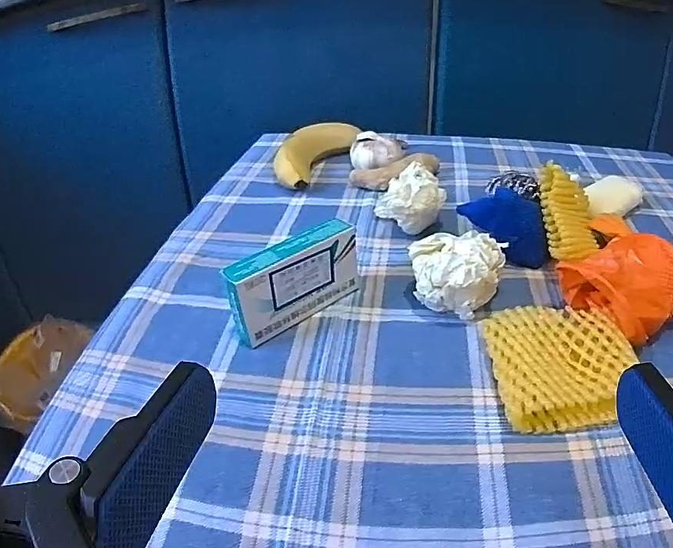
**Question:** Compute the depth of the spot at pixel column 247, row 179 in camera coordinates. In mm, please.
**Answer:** About 493 millimeters.

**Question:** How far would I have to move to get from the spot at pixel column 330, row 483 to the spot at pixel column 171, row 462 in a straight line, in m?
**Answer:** About 0.14 meters.

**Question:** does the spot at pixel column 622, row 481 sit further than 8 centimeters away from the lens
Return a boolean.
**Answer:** True

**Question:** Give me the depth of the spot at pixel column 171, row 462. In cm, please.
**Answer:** About 9 centimeters.

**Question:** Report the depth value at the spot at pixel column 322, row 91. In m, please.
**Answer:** About 0.64 meters.

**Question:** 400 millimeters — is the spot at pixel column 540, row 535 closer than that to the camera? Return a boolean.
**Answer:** True

